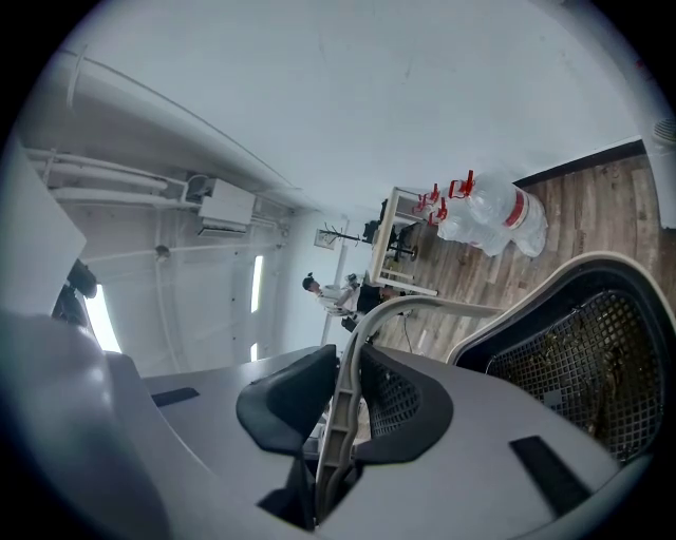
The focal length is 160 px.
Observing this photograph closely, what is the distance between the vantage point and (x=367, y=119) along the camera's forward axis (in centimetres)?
53.3

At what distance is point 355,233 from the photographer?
319.9cm

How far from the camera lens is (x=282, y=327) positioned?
3515 mm

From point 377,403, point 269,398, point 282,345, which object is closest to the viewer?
point 269,398

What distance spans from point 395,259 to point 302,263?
190.2 cm

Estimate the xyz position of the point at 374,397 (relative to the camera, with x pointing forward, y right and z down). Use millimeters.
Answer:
(80, 19, 78)

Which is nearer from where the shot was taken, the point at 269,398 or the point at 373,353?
the point at 269,398

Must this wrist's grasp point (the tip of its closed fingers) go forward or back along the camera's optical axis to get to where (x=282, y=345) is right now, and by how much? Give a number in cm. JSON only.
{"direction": "forward", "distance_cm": 345.2}

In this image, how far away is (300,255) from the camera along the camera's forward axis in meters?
3.33

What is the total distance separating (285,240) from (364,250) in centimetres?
171.8

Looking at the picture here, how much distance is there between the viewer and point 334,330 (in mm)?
3390

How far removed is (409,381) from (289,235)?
11.611 ft

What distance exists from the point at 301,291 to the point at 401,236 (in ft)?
7.70

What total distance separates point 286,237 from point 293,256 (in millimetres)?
443

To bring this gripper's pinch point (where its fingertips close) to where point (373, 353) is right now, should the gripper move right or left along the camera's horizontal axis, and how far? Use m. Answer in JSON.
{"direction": "right", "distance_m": 0.025}

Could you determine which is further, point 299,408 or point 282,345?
point 282,345

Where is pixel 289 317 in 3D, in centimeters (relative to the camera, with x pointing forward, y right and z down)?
(347.6, -122.2, 116.1)

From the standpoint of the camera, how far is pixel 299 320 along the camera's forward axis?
346.1 cm

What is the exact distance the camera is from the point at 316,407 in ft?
0.25

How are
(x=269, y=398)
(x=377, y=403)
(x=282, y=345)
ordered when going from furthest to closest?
(x=282, y=345) > (x=377, y=403) > (x=269, y=398)

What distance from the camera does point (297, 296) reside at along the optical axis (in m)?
3.42

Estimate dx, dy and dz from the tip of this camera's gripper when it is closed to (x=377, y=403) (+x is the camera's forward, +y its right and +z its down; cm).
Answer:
(-3.0, 2.7, 2.8)

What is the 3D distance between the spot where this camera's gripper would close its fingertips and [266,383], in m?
0.06

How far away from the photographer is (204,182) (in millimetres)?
1329

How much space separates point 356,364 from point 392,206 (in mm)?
1423

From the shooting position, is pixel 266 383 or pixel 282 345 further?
pixel 282 345

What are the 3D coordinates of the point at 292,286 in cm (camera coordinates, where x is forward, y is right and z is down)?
(340.4, -112.3, 41.3)
